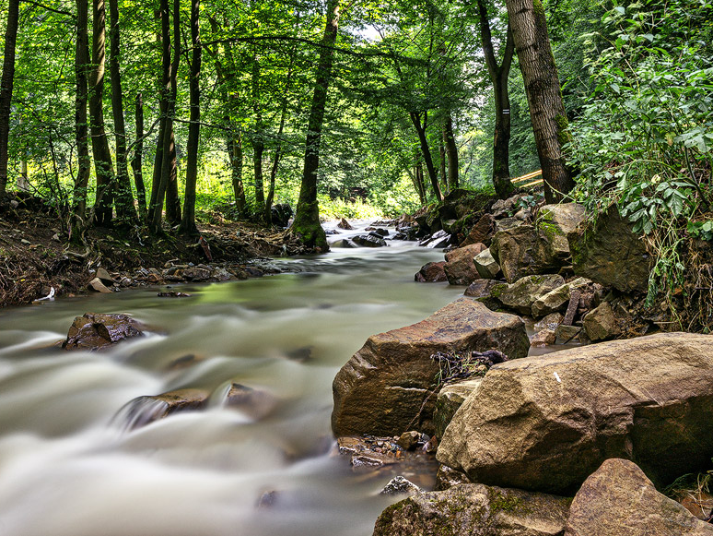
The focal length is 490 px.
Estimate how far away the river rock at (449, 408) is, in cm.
284.4
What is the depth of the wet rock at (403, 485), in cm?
262.3
